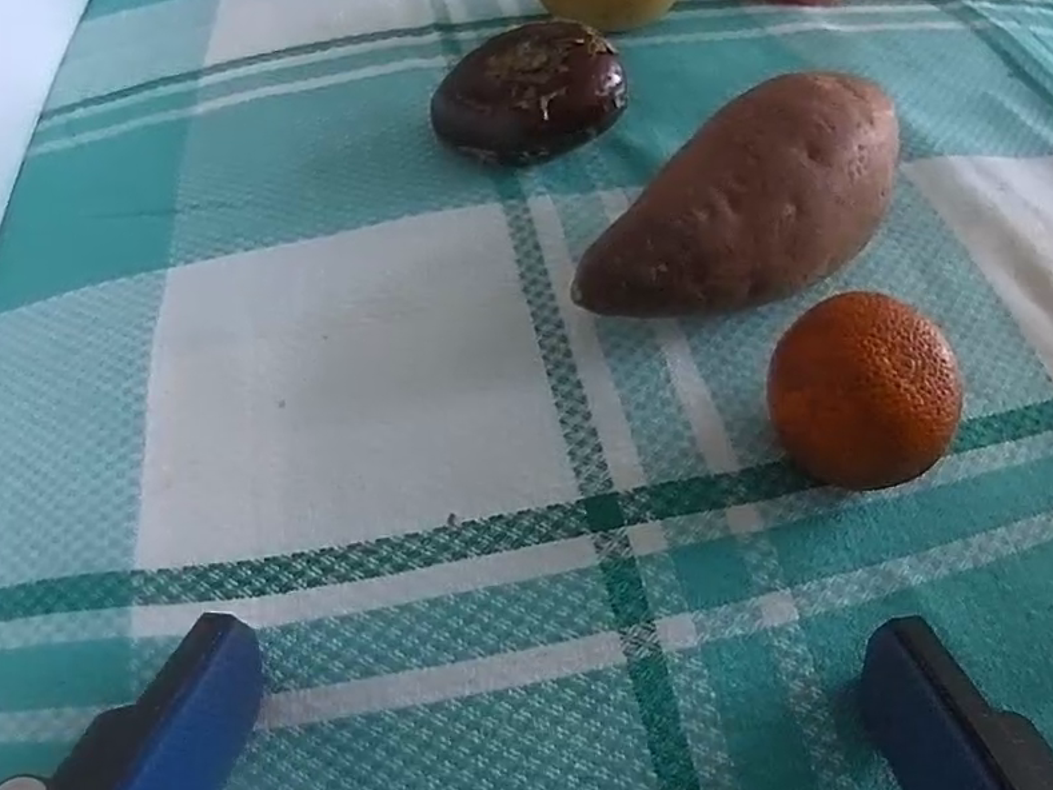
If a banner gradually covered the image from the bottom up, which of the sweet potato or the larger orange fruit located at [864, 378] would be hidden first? The larger orange fruit
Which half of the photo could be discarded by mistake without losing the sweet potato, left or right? Left
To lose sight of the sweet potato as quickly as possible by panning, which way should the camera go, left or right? Left
